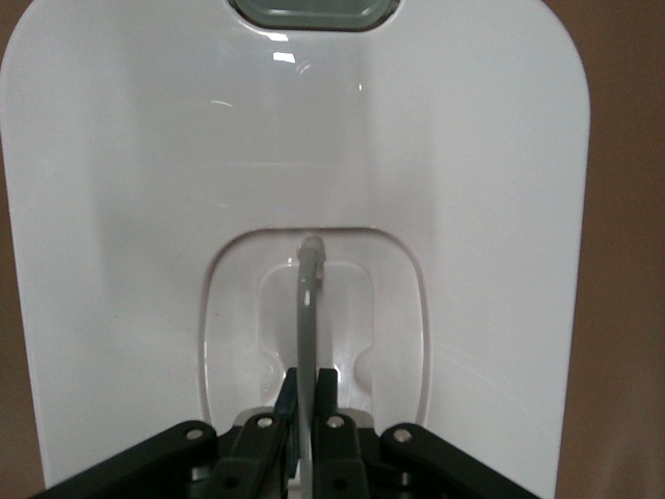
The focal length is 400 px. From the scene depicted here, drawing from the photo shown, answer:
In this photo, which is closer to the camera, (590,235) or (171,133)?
(171,133)

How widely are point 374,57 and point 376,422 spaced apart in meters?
0.151

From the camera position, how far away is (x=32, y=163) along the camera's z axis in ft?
0.468

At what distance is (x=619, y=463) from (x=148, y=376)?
0.539 meters

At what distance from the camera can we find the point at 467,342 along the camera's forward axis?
0.182m

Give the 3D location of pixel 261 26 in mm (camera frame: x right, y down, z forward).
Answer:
(-28, -87, 153)

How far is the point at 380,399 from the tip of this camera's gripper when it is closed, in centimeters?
3.2

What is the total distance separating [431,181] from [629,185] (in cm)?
37.4

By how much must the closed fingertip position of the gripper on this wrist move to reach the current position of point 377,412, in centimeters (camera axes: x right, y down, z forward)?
(2.9, 0.6, 1.0)

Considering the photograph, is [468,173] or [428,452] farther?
[468,173]

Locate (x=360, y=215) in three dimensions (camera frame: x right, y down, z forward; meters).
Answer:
(0.010, -0.016, 0.168)

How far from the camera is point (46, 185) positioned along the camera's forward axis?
146mm

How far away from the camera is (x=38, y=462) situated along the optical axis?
252mm

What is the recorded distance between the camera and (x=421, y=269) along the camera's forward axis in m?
0.177

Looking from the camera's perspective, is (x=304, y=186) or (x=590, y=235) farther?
(x=590, y=235)

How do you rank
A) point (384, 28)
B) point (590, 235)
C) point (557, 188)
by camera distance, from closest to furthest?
1. point (384, 28)
2. point (557, 188)
3. point (590, 235)

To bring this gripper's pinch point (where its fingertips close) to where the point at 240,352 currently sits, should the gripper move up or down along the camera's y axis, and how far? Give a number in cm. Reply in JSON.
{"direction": "up", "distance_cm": 2.1}

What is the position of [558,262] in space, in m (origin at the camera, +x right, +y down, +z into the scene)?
(0.099, 0.004, 0.179)

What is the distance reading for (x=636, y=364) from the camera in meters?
0.447

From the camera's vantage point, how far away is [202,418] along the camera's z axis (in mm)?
166

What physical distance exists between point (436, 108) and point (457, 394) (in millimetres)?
125

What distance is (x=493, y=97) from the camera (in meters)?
0.162

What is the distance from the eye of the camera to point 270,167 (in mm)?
159

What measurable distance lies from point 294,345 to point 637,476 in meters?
0.521

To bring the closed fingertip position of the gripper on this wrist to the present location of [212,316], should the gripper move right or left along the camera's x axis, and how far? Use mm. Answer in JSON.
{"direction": "left", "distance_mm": 41}

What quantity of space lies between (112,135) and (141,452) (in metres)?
0.111

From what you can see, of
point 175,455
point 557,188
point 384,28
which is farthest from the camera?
point 557,188
